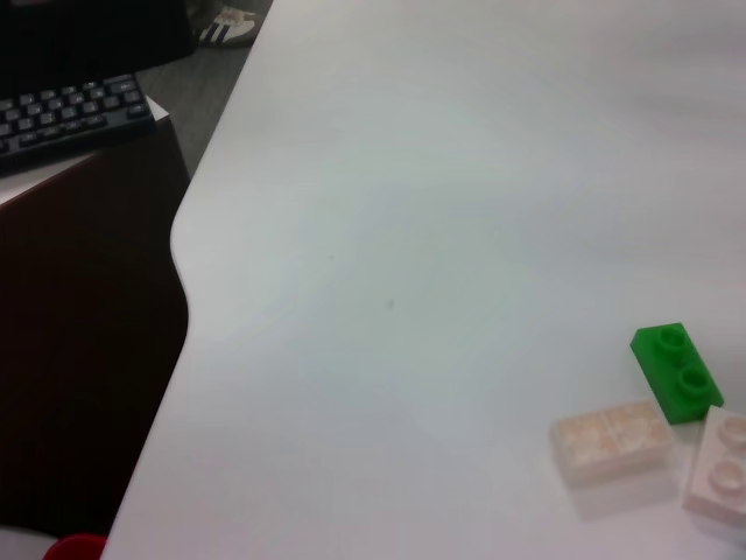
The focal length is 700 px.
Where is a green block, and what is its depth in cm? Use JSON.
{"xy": [677, 373], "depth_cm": 22.1}
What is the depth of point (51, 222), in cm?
63.2
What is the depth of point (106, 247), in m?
0.697
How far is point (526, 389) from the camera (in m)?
0.231
